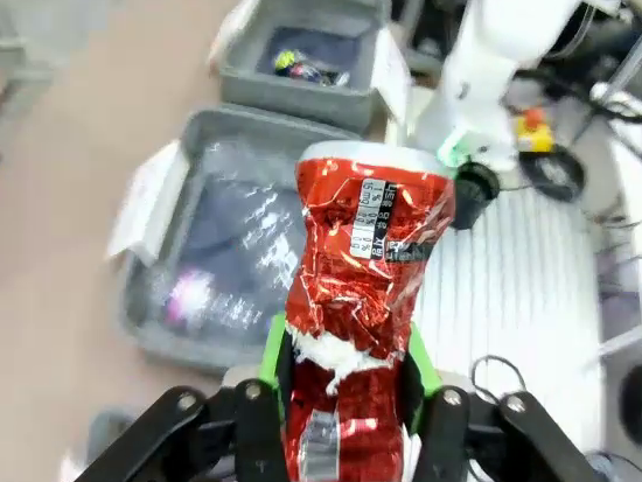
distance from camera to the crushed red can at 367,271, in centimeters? 11.6 centimeters
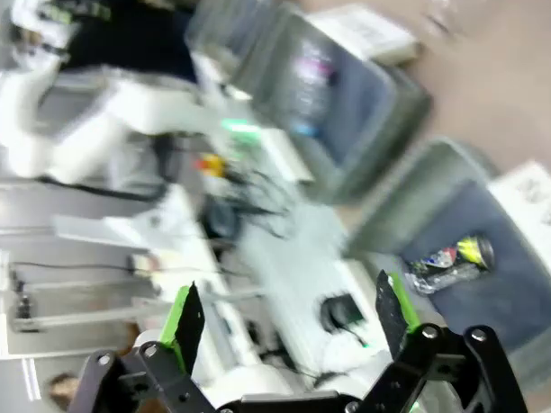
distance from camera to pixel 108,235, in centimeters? 97.2 centimeters
